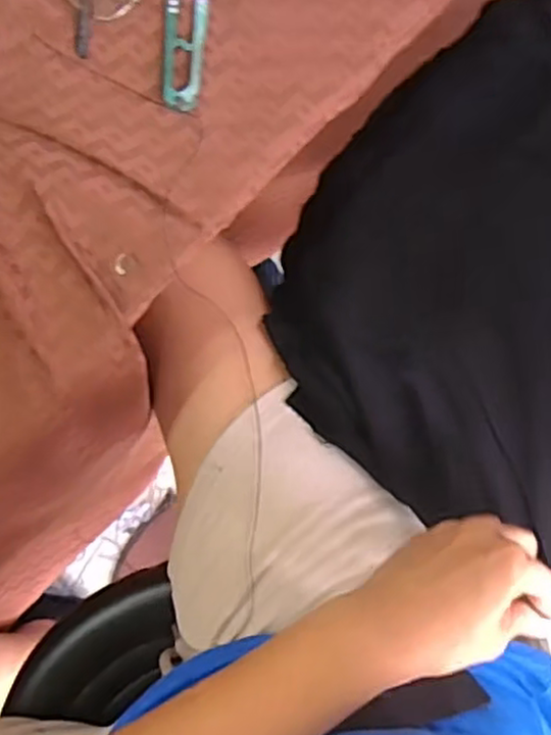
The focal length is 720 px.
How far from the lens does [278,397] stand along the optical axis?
0.503 m

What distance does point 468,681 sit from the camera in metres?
0.420

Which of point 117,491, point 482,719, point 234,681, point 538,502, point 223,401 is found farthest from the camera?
point 117,491

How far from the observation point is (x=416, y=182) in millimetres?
511

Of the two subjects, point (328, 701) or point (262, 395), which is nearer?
point (328, 701)

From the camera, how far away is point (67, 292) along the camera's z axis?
0.411 m

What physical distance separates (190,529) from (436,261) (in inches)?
10.12

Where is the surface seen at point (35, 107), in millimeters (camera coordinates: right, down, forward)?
(-140, -151, 415)

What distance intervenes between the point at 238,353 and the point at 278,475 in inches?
3.59

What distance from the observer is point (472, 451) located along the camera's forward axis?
478 millimetres

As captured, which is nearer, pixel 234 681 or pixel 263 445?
pixel 234 681

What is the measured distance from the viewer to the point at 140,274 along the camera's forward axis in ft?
1.367

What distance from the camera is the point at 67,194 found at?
413 mm

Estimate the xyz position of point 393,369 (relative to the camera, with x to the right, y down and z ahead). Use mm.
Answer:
(80, 1, 488)

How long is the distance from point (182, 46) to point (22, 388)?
220 millimetres

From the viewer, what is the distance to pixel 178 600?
0.533 m

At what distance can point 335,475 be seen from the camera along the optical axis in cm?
49.6

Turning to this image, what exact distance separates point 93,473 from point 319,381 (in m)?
0.177

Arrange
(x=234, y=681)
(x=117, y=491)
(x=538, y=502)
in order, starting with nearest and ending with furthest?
(x=234, y=681) → (x=538, y=502) → (x=117, y=491)

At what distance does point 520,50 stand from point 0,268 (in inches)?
16.07

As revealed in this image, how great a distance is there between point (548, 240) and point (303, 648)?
1.026ft

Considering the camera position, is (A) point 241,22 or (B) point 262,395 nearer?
(A) point 241,22

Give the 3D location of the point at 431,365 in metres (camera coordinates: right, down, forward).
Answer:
(0.106, -0.001, 0.486)
